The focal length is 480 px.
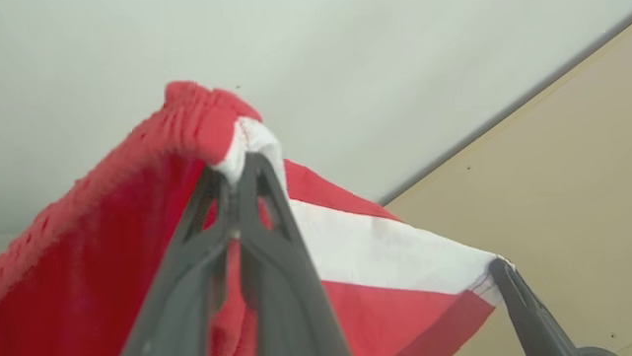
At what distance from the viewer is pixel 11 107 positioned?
44.5 cm

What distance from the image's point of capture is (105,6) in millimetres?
434

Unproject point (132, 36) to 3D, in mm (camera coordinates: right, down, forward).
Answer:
(-193, -151, 480)

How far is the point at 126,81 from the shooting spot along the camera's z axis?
520mm

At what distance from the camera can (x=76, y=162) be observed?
0.563 metres

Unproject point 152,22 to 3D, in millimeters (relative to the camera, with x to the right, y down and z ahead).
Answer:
(-172, -167, 483)

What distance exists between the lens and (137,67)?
0.516m

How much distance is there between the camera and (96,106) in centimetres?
52.0

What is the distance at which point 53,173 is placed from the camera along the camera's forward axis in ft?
1.809

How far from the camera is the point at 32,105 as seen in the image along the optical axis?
458mm

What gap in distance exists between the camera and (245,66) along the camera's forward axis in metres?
0.626
